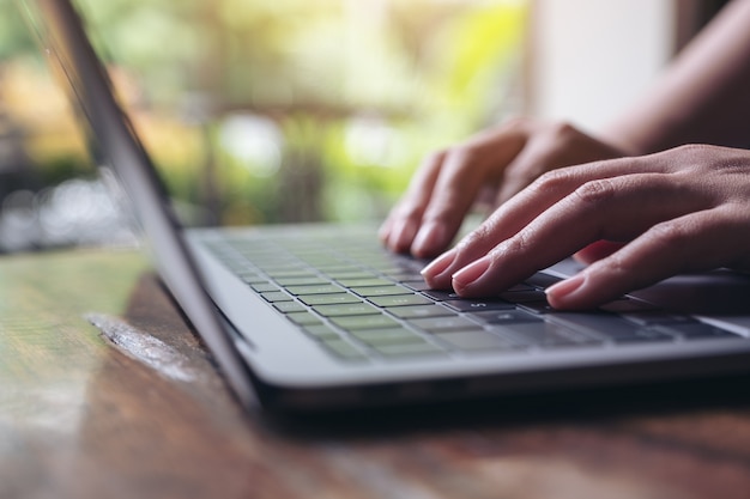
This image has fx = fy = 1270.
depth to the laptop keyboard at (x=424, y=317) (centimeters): 38.8
